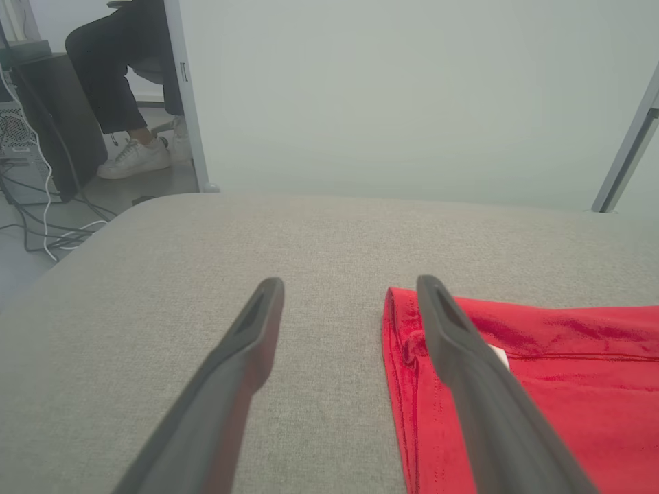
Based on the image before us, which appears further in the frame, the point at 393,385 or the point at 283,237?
the point at 283,237

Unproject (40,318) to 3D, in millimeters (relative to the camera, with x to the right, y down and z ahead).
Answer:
(-255, 63, 305)

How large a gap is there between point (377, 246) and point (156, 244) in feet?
0.83

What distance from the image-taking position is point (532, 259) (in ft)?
1.19

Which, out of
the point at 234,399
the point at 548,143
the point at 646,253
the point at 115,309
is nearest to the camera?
the point at 234,399

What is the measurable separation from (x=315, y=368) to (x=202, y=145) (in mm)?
749

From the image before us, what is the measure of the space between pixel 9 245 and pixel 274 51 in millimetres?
1108

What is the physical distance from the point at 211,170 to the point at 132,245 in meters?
0.53

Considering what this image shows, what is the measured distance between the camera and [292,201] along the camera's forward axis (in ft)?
1.65

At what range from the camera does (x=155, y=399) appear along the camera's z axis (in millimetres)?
233

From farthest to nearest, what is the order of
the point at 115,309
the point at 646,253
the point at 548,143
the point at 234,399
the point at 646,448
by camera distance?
the point at 548,143
the point at 646,253
the point at 115,309
the point at 646,448
the point at 234,399

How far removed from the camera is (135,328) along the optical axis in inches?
11.28

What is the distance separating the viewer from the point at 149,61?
4.727ft

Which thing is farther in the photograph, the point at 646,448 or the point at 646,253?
the point at 646,253

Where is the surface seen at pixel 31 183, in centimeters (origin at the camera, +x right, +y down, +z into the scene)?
(-104.9, -22.3, 123.4)

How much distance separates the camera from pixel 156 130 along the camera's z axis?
166.1cm

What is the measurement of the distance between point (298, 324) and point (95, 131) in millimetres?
1710

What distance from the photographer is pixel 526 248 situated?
380 mm

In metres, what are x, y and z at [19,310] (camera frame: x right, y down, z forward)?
(-0.285, 0.059, 0.317)

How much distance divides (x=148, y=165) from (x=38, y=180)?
0.51 metres

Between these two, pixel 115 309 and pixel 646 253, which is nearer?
pixel 115 309

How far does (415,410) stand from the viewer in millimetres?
218

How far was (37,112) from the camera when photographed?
106.6cm
